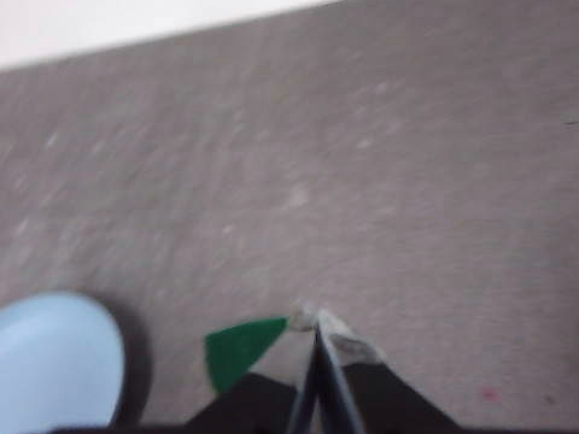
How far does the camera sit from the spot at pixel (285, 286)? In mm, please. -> It's 456 mm away.
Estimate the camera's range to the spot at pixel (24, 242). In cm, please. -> I'd say 59.2 cm.
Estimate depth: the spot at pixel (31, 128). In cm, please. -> Estimated at 73.2 cm.
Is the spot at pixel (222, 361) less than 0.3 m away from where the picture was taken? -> No.
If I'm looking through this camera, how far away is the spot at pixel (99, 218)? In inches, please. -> 22.8 in.
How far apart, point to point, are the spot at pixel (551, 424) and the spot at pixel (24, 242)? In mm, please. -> I get 523 mm.
